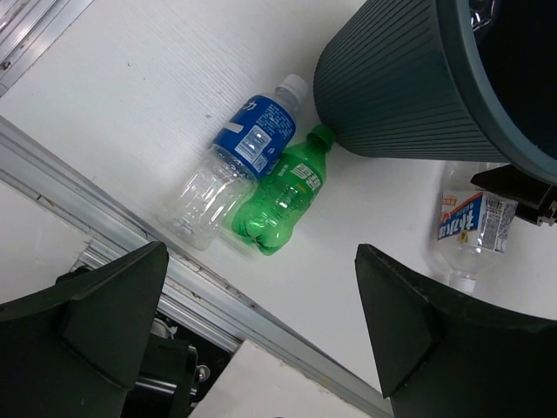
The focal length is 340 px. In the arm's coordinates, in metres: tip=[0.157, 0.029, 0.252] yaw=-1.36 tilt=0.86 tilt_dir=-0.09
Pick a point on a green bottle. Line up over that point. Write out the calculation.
Green bottle: at (265, 219)
Spot straight below the gripper: (202, 215)
Gap right in the picture ≈ 0.061 m
Gap up in the picture ≈ -0.006 m
Picture right, in the arm's axes = (cos(yaw), sin(yaw)) = (cos(-1.36), sin(-1.36)) = (0.209, -0.978)
Picture up, in the arm's axes = (-sin(yaw), cos(yaw)) = (0.978, 0.209)
Move = gap right × picture right + gap up × picture up = 0.061 × (0.209, -0.978) + (-0.006) × (0.978, 0.209) = (0.007, -0.061) m
New position = tip + move = (0.157, 0.029) + (0.007, -0.061) = (0.164, -0.032) m
Distance to move = √(0.007² + (-0.061)²) = 0.061 m
Lined up already (within 0.02 m)? 0.061 ≥ 0.02, so no
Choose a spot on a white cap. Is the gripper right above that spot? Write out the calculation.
White cap: at (292, 83)
Spot straight below the gripper: (202, 215)
Gap right in the picture ≈ 0.096 m
Gap up in the picture ≈ 0.137 m
Picture right, in the arm's axes = (cos(yaw), sin(yaw)) = (cos(-1.36), sin(-1.36)) = (0.209, -0.978)
Picture up, in the arm's axes = (-sin(yaw), cos(yaw)) = (0.978, 0.209)
Move = gap right × picture right + gap up × picture up = 0.096 × (0.209, -0.978) + 0.137 × (0.978, 0.209) = (0.154, -0.065) m
New position = tip + move = (0.157, 0.029) + (0.154, -0.065) = (0.311, -0.036) m
Distance to move = √(0.154² + (-0.065)²) = 0.167 m
Lined up (within 0.02 m)? 0.167 ≥ 0.02, so no
